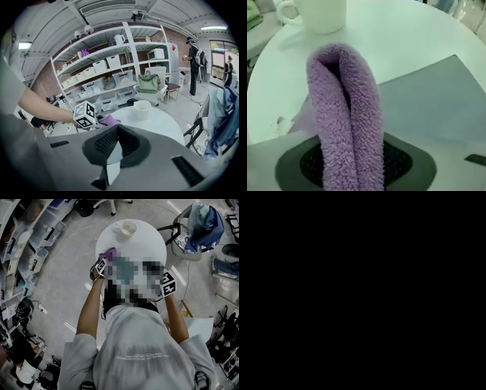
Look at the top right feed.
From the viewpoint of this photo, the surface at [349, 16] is twenty-four centimetres away.
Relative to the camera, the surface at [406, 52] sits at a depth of nineteen centimetres.
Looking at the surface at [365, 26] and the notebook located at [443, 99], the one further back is the surface at [365, 26].
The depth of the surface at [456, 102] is fifteen centimetres.
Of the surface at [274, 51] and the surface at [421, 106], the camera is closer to the surface at [421, 106].
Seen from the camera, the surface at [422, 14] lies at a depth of twenty-six centimetres.
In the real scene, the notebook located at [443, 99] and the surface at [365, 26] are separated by nineteen centimetres, point to point.
